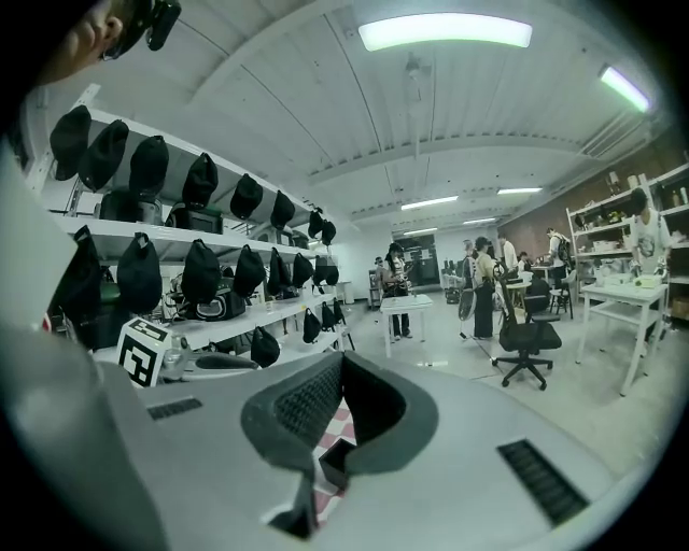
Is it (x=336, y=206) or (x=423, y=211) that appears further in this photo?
(x=423, y=211)

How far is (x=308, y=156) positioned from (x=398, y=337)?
10.352ft

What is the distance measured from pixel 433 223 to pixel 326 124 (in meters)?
3.941

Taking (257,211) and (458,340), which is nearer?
(257,211)

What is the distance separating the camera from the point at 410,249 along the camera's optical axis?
456.9 centimetres

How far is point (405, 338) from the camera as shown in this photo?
100.22 inches

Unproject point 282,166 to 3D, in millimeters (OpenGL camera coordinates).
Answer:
(-894, 1555, -2023)

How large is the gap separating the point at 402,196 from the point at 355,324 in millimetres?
3218

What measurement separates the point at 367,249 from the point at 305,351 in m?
3.752

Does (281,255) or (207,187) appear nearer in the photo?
(207,187)

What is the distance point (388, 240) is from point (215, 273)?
4.421 metres

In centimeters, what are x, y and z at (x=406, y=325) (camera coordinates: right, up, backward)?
(108.6, -91.6, -266.4)

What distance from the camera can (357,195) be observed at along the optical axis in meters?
3.264

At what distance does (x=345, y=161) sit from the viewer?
2.148 m

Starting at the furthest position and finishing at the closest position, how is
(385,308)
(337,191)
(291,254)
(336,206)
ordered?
1. (336,206)
2. (337,191)
3. (385,308)
4. (291,254)

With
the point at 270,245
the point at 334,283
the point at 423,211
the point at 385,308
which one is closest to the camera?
the point at 270,245

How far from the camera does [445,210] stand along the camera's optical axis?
3994mm

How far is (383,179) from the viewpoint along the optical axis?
2715 millimetres

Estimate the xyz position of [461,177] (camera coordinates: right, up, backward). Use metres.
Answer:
(2.350, 1.937, -2.561)

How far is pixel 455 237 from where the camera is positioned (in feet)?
13.687

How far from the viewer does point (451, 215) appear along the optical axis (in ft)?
13.362

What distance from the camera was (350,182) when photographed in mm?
2746

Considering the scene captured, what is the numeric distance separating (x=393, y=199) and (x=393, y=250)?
1.759 meters
